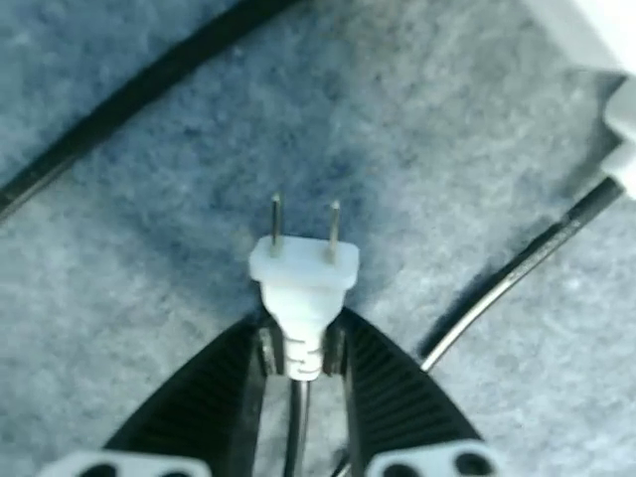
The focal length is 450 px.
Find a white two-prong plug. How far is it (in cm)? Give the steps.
Pixel: (305, 275)
Edges: (249, 265), (343, 301)
Span in pixels = sqrt((343 - 249)^2 + (301 - 265)^2) = 101 px
True span: about 2.4 cm
Depth = focal length * true span / span in pixels = 450 * 2.4 / 101 = 10.7 cm
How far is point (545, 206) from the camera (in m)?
0.109
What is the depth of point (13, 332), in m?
0.122
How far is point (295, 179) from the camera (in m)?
0.106
